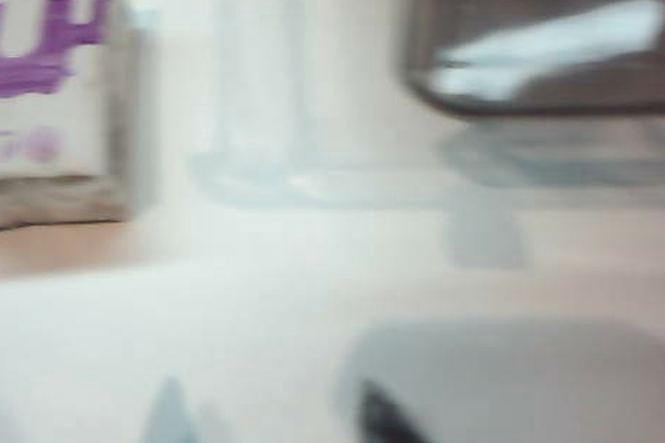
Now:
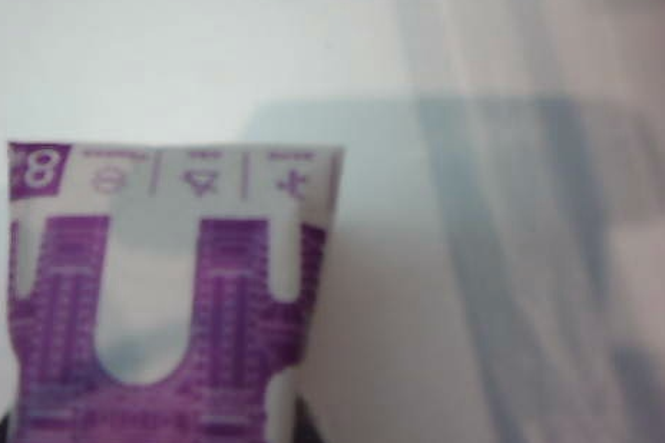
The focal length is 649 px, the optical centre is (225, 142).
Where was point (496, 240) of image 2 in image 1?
[237, 58]
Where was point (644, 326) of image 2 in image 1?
[302, 102]
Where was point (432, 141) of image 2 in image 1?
[218, 11]
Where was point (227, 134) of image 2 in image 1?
out of view
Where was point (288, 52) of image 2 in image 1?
out of view
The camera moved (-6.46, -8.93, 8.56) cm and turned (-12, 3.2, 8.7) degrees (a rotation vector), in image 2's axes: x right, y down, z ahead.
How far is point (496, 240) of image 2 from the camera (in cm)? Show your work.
Match in image 1: (237, 58)
Lens distortion: small
With the camera's turn undone = (237, 58) rotated by (12, -3.2, -8.7) degrees = (176, -84)
Shift in y = -84 - 240 = -324 px
Pixels from centre = -84 - 142 = -226 px
Depth = (focal length · move down - pixels from centre · move ahead) / shift = (649 · (-8.93) - (-226) · 8.56) / (-324) = (-5795.57 - (-1934.56)) / (-324) = -3861.01 / (-324) = 11.9 cm
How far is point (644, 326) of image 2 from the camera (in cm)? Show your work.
Match in image 1: (302, 102)
Lens distortion: small
With the camera's turn undone = (302, 102) rotated by (12, -3.2, -8.7) degrees = (250, -46)
Shift in x = 250 - 644 = -394 px
Pixels from centre = 250 - 225 = 25 px
Depth = (focal length · move right - pixels from centre · move ahead) / shift = (649 · (-6.46) - 25 · 8.56) / (-394) = (-4192.54 - 214) / (-394) = -4406.54 / (-394) = 11.2 cm
